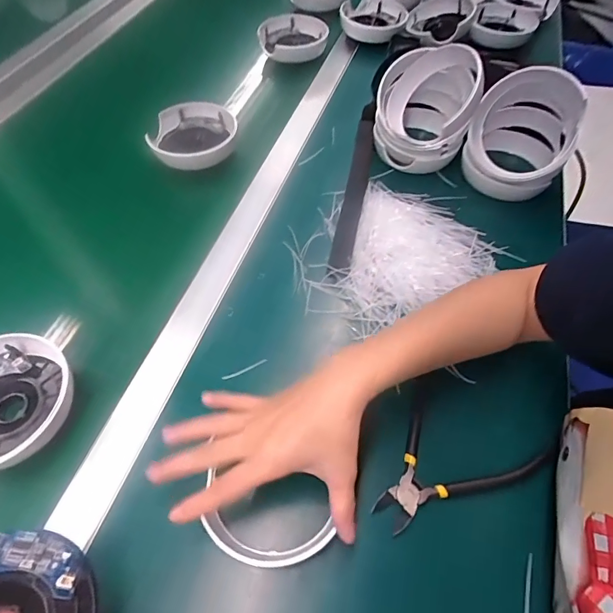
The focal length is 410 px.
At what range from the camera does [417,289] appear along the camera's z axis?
441 mm

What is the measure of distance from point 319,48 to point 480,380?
0.60 m

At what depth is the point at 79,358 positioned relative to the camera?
3.654ft

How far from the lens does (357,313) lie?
0.43 m

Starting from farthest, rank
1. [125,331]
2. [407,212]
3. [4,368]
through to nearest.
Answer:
[125,331], [407,212], [4,368]

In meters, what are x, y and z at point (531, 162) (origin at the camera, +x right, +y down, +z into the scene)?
(0.315, -0.202, 0.581)

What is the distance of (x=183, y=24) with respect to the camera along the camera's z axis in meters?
1.26

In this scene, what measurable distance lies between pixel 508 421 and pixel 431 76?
1.414 ft

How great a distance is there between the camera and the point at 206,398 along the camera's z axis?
34.6 cm

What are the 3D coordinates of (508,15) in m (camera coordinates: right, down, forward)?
(0.361, -0.521, 0.743)

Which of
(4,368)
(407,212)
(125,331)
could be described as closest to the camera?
(4,368)

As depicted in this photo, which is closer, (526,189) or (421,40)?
(526,189)

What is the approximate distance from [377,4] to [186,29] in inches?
31.07

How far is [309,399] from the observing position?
0.941 feet

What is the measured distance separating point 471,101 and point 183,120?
374 mm

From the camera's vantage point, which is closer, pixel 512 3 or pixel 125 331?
pixel 512 3

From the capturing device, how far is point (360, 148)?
0.61m

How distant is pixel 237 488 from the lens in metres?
0.28

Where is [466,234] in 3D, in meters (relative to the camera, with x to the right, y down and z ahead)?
(0.189, -0.085, 0.491)

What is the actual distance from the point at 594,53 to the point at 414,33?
65.6 centimetres

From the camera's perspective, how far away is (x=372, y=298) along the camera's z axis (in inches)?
17.21

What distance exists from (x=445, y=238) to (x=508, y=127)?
0.675 feet

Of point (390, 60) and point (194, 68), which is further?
point (194, 68)
